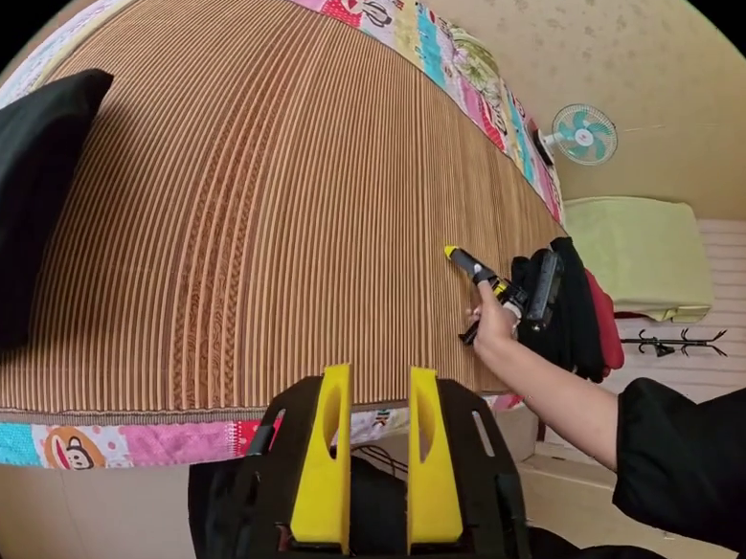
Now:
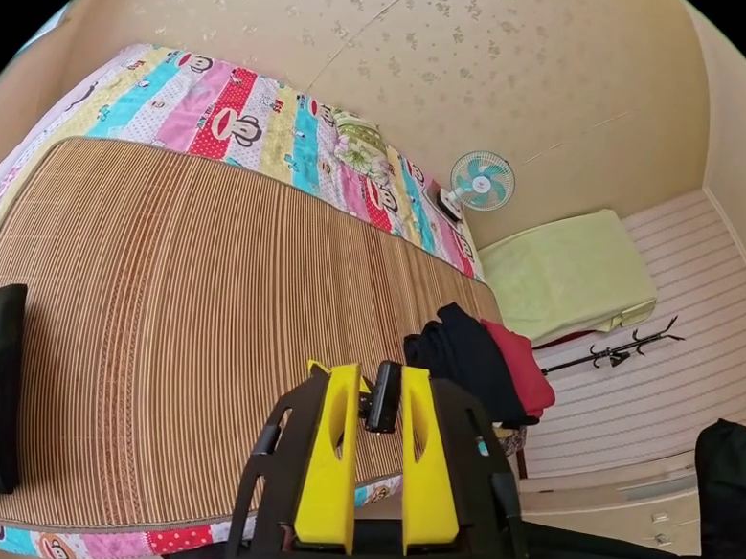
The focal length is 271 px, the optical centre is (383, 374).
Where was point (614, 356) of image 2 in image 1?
[660, 347]
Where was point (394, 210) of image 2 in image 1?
[504, 132]
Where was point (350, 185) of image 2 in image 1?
[469, 95]
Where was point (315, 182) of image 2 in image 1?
[442, 80]
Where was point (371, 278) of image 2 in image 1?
[490, 188]
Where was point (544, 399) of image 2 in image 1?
[615, 359]
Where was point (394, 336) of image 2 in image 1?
[505, 253]
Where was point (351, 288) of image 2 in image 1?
[476, 192]
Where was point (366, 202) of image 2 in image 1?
[482, 116]
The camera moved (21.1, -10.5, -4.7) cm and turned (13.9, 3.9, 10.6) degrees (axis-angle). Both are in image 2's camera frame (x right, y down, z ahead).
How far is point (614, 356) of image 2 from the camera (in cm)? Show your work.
Same point in image 1: (660, 347)
Lens distortion: too large to triangulate
Depth by eye ≈ 187.7 cm
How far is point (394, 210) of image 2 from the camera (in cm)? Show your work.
Same point in image 1: (504, 132)
Lens distortion: too large to triangulate
Depth by eye ≈ 104.4 cm
